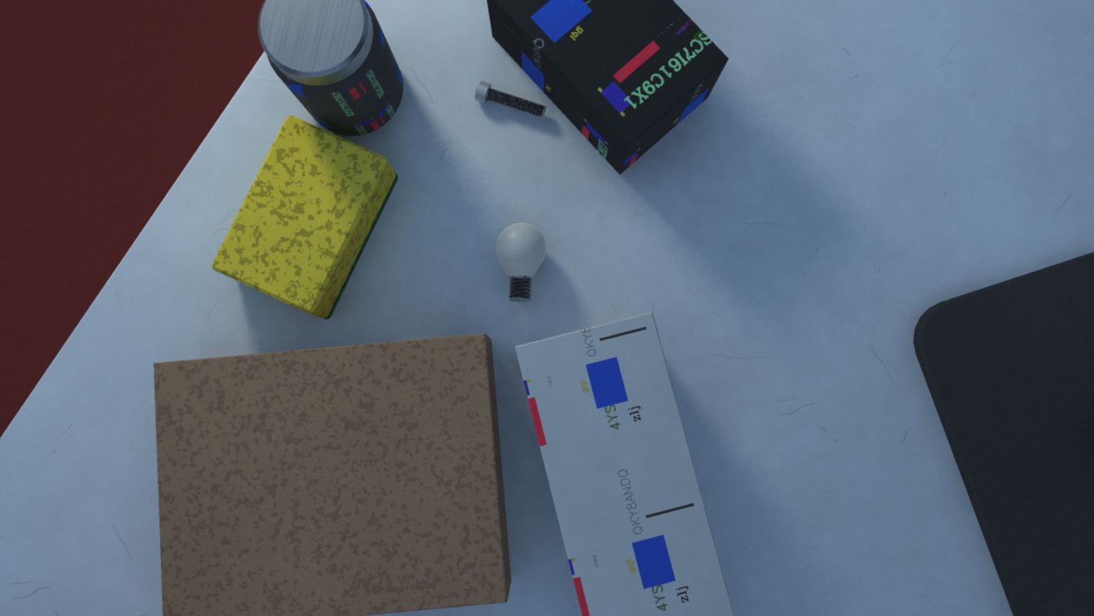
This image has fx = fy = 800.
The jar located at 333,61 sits 410 mm from the camera.
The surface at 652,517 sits 408 mm from the camera.
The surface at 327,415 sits 434 mm from the camera.
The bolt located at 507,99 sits 497 mm from the camera.
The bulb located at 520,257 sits 467 mm from the camera.
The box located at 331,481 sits 431 mm from the camera.
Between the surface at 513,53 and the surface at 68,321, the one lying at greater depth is the surface at 68,321.
